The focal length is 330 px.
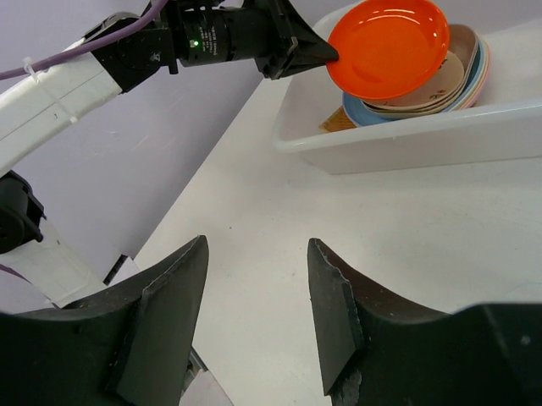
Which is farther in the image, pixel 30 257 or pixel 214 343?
pixel 214 343

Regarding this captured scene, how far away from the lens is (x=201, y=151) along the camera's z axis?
0.904 meters

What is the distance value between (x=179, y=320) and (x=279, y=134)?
44.2 cm

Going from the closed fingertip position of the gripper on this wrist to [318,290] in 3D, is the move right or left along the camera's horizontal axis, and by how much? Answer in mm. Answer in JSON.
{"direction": "right", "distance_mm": 23}

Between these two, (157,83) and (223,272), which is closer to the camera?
(223,272)

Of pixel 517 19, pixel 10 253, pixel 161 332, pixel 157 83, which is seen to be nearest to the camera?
pixel 161 332

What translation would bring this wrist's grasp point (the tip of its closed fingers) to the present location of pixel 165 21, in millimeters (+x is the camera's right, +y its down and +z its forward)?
(-100, -204, 180)

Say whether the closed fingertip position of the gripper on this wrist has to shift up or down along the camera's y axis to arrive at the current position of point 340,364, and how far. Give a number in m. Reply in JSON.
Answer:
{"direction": "down", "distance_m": 0.022}

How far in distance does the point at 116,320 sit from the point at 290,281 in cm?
47.4

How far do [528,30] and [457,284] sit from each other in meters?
0.400

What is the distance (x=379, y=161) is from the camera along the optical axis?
0.488 metres

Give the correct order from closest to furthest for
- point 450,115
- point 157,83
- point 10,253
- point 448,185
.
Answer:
point 450,115
point 10,253
point 448,185
point 157,83

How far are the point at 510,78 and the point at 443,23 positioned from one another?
0.525 ft

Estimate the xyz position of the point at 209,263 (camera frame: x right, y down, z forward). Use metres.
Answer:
(-0.122, 0.110, 0.658)

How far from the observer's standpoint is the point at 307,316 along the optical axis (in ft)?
1.556

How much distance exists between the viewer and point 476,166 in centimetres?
43.5

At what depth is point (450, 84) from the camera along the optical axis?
17.11 inches

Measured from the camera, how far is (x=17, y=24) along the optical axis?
604mm

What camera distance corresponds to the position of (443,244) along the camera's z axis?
41.3 centimetres

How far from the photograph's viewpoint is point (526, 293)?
34.0 cm

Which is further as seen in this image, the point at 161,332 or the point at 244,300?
the point at 244,300

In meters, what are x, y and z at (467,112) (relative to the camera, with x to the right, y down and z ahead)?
(0.203, -0.099, 0.340)

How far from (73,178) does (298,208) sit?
1.700 ft

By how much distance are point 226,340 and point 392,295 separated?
0.506m

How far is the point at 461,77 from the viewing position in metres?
0.427

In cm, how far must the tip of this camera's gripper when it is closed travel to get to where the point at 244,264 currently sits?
46.2

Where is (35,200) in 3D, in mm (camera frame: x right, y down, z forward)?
(-307, -10, 426)
